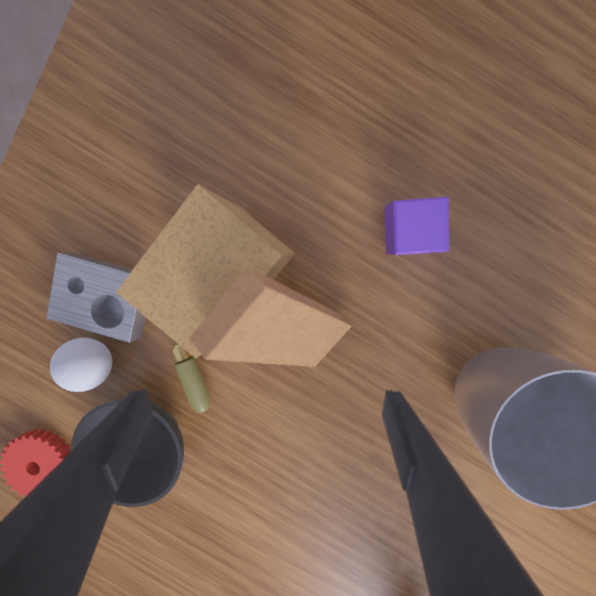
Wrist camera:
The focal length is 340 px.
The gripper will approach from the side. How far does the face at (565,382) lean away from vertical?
10°
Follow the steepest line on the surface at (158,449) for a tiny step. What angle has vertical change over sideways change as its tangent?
1°
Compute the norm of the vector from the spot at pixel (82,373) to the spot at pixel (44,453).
10.1 centimetres
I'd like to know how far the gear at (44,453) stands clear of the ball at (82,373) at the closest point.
6.1 centimetres
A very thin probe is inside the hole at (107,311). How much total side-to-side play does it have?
2.6 centimetres
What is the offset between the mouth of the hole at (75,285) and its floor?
0.8 centimetres
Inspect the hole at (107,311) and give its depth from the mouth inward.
1.6 centimetres
